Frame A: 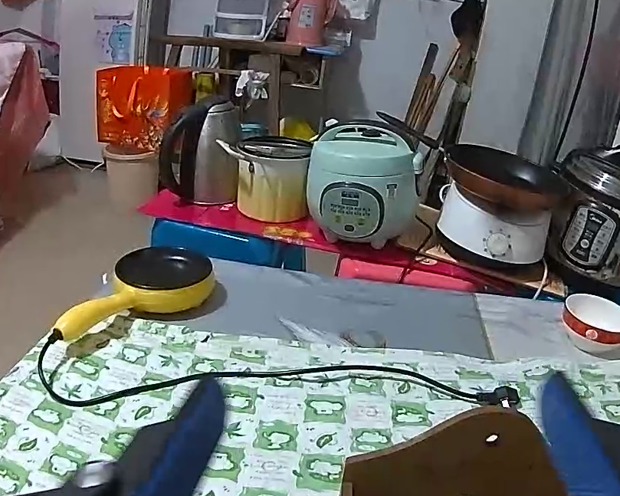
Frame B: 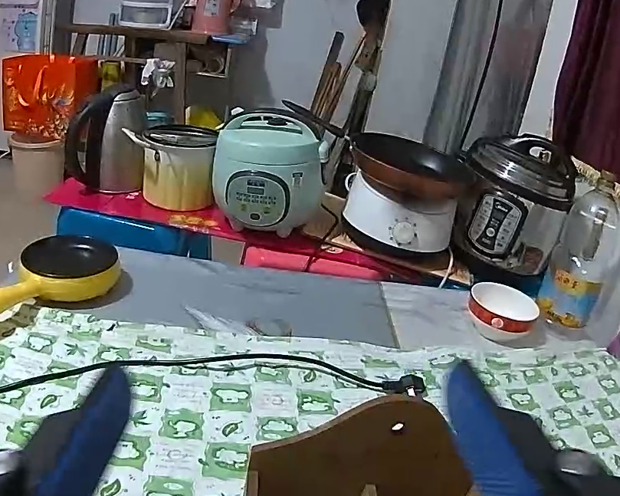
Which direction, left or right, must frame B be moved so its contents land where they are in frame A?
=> right
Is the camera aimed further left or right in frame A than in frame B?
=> left
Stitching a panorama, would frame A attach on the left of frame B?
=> yes
